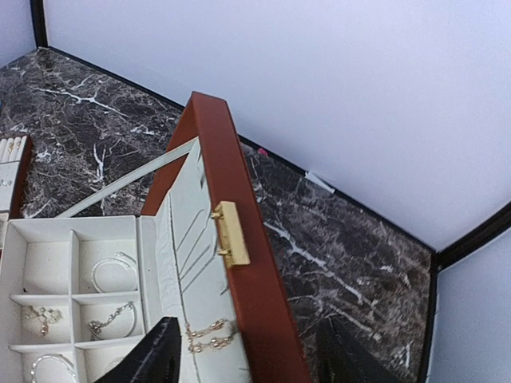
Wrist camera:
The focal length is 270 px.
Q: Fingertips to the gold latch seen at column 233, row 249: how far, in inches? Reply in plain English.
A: Straight-line range from the fingertips to the gold latch seen at column 233, row 249: 1.5 in.
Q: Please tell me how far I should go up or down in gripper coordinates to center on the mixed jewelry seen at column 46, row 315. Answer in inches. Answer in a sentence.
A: The up/down move of the end effector in its own frame that lines it up with the mixed jewelry seen at column 46, row 315 is 5.7 in down.
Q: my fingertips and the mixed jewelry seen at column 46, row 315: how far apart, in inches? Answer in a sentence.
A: The gap from the gripper tips to the mixed jewelry seen at column 46, row 315 is around 11.4 in.
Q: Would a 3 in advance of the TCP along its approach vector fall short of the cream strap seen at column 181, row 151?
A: yes
